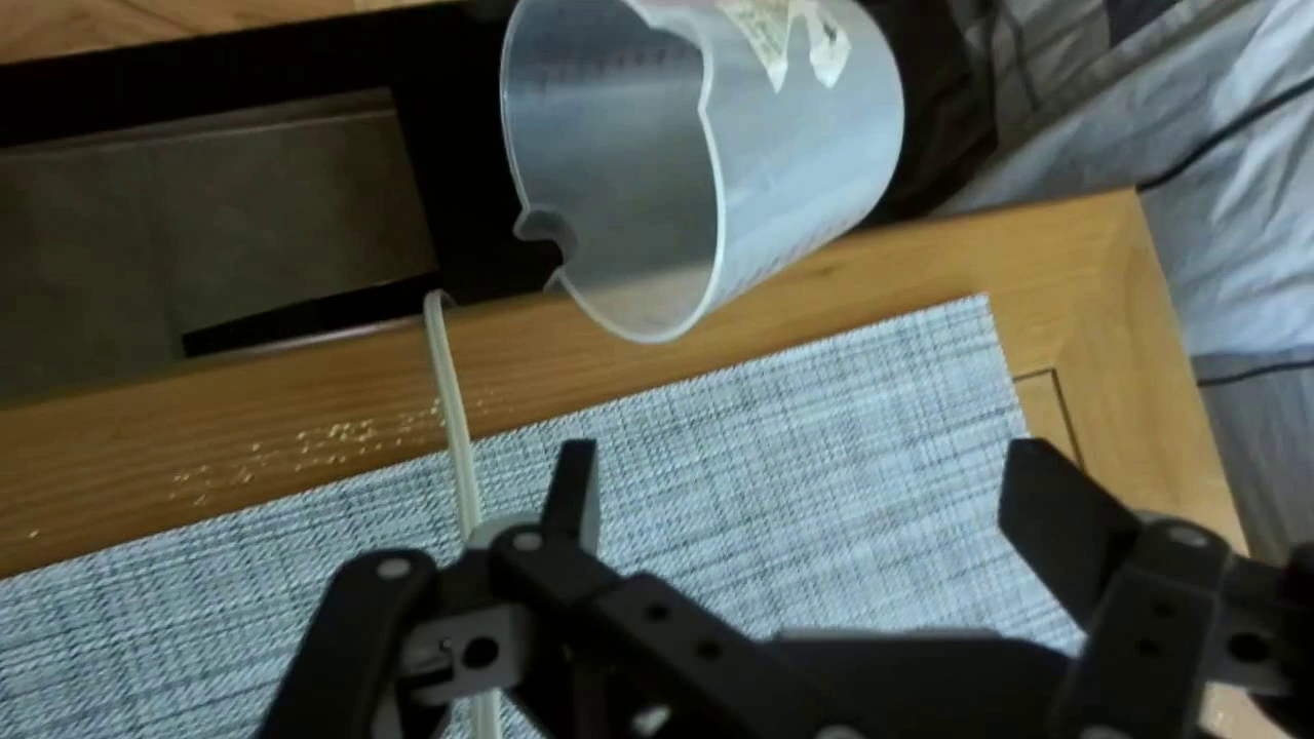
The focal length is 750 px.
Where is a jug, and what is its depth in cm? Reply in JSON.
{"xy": [812, 144], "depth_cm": 25.3}
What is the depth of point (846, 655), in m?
0.093
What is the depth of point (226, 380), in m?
0.288
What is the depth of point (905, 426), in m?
0.342
